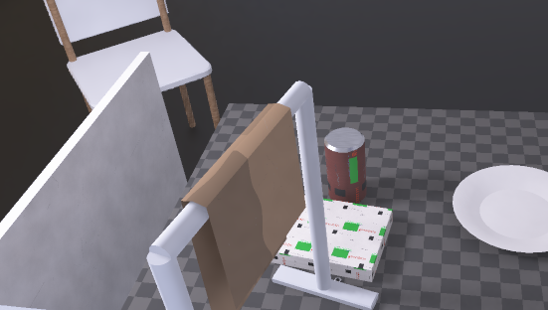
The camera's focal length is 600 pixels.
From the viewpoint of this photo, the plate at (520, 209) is 0.957 meters away.
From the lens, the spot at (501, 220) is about 0.943 meters away.
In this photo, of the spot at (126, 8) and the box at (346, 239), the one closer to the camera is the box at (346, 239).
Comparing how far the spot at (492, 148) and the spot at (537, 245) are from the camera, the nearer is the spot at (537, 245).
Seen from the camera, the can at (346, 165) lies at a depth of 0.966 meters.
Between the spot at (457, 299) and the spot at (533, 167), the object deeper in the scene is the spot at (533, 167).
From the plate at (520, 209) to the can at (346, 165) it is 0.296 meters.
